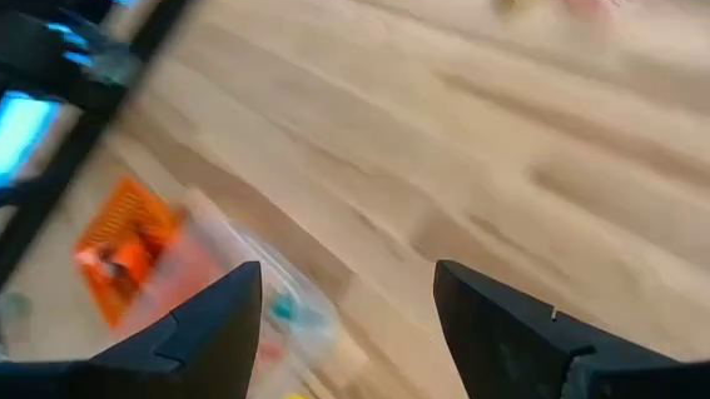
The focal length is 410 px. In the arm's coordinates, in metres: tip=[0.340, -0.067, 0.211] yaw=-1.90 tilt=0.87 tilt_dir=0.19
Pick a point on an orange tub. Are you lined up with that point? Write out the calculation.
Orange tub: pixel (129, 244)
Spot straight below the gripper: (490, 332)
Gap right in the picture ~ -0.328 m
Gap up in the picture ~ 0.095 m
Picture right, in the arm's axes = (cos(yaw), sin(yaw)) = (cos(-1.90), sin(-1.90)) = (-0.323, -0.946)
Picture up, in the arm's axes = (-sin(yaw), cos(yaw)) = (0.946, -0.323)
Move = gap right * picture right + gap up * picture up = -0.328 * (-0.323, -0.946) + 0.095 * (0.946, -0.323) = (0.196, 0.280) m
New position = tip + move = (0.340, -0.067) + (0.196, 0.280) = (0.536, 0.213) m
Distance to move = sqrt(0.196**2 + 0.280**2) = 0.342 m
Lined up (within 0.02 m)? 0.342 >= 0.02, so no
